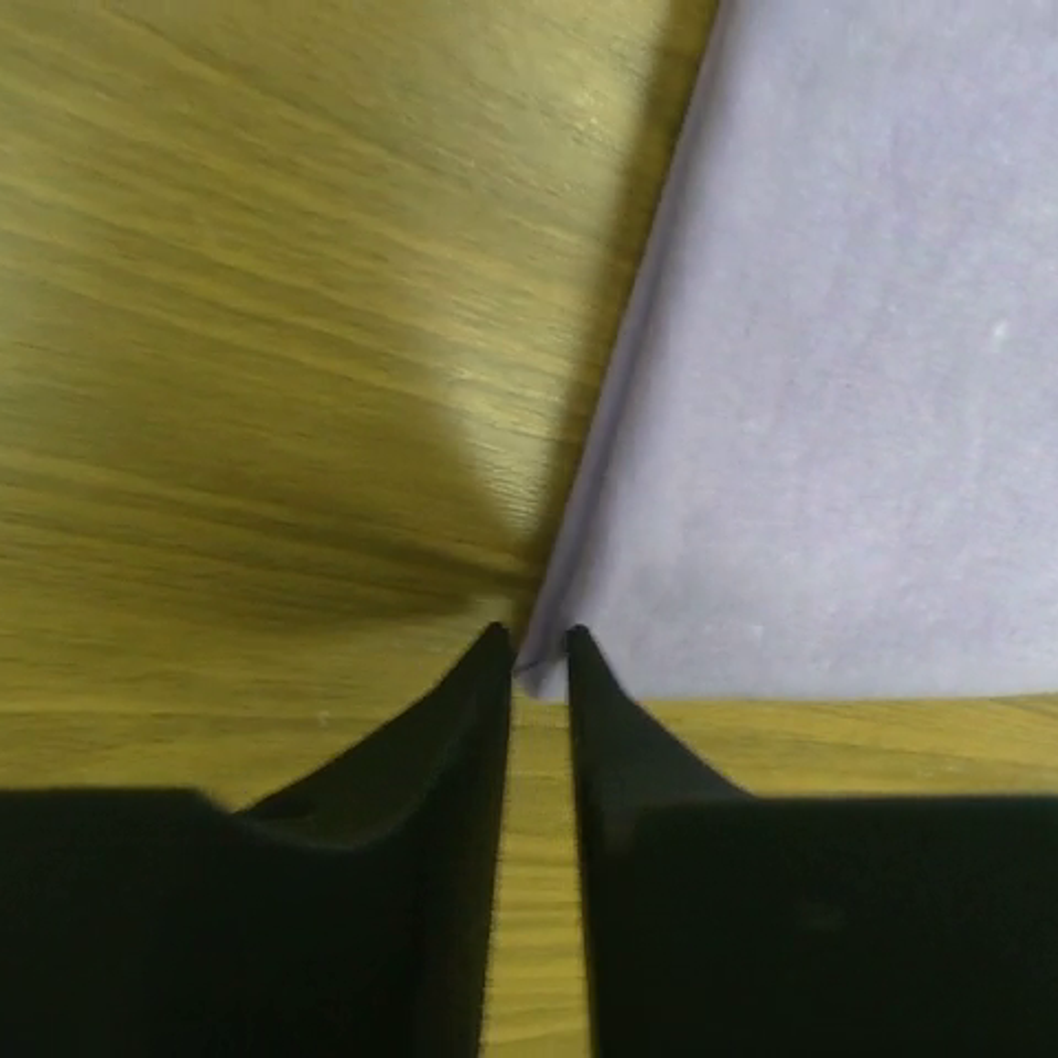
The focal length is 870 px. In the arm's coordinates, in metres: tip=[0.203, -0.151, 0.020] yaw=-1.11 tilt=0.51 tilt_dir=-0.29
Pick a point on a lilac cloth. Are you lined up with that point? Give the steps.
Lilac cloth: pixel (940, 373)
Going straight down, the gripper lands at: (515, 599)
Gap right in the picture: about 0.087 m
Gap up in the picture: about 0.033 m
Picture right, in the arm's axes = (cos(yaw), sin(yaw)) = (cos(-1.11), sin(-1.11)) = (0.445, -0.896)
Picture up, in the arm's axes = (-sin(yaw), cos(yaw)) = (0.896, 0.445)
Move = gap right * picture right + gap up * picture up = 0.087 * (0.445, -0.896) + 0.033 * (0.896, 0.445) = (0.068, -0.063) m
New position = tip + move = (0.203, -0.151) + (0.068, -0.063) = (0.271, -0.214) m
Distance to move = sqrt(0.068^2 + (-0.063)^2) = 0.093 m
Lined up (within 0.02 m)? 0.093 >= 0.02, so no
